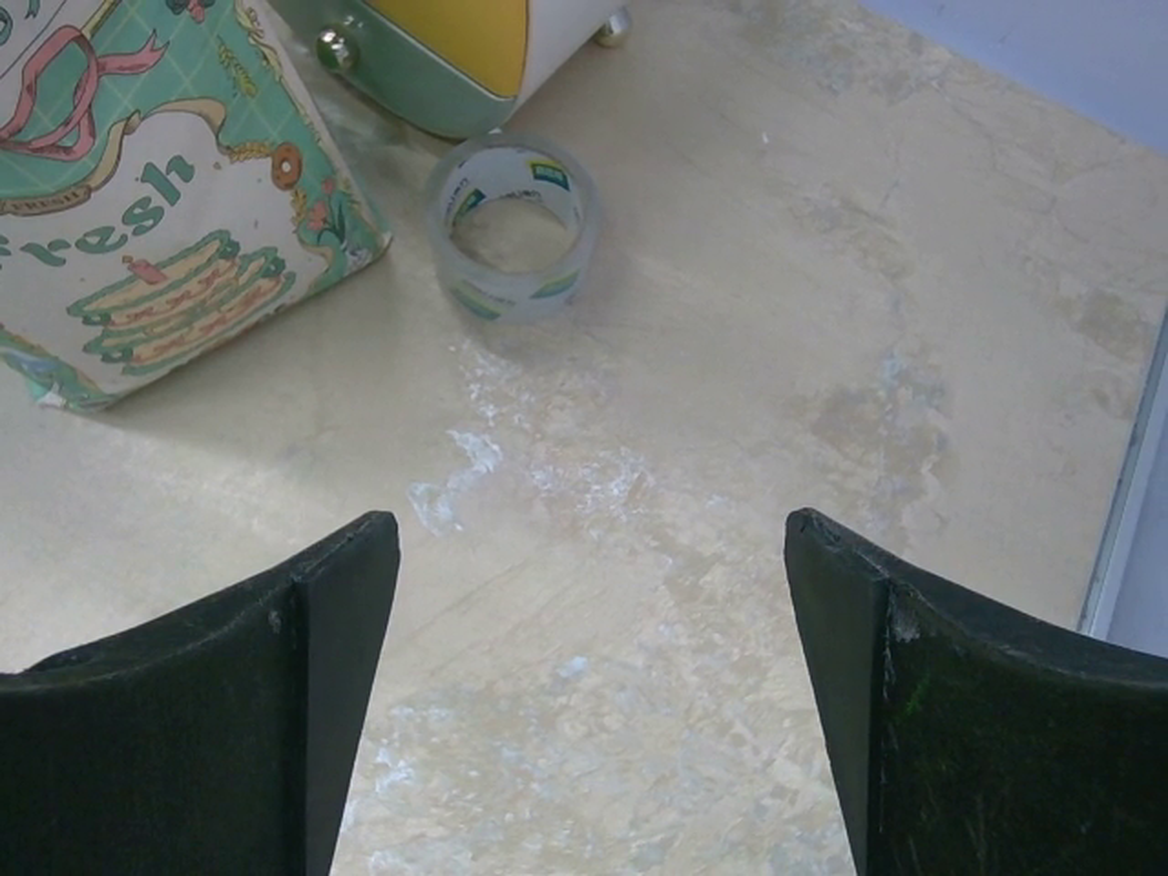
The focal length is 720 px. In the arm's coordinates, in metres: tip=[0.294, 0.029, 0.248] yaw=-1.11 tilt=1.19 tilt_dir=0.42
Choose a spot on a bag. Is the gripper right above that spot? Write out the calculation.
Bag: at (179, 199)
Spot straight below the gripper: (551, 608)
Error right in the picture ≈ -0.146 m
Error up in the picture ≈ 0.138 m
Picture right, in the arm's axes = (cos(yaw), sin(yaw)) = (cos(-1.11), sin(-1.11)) = (0.445, -0.896)
Picture up, in the arm's axes = (-sin(yaw), cos(yaw)) = (0.896, 0.445)
Move = error right × picture right + error up × picture up = -0.146 × (0.445, -0.896) + 0.138 × (0.896, 0.445) = (0.059, 0.192) m
New position = tip + move = (0.294, 0.029) + (0.059, 0.192) = (0.353, 0.221) m
Length of the move = √(0.059² + 0.192²) = 0.201 m
Lined up (within 0.02 m)? 0.201 ≥ 0.02, so no
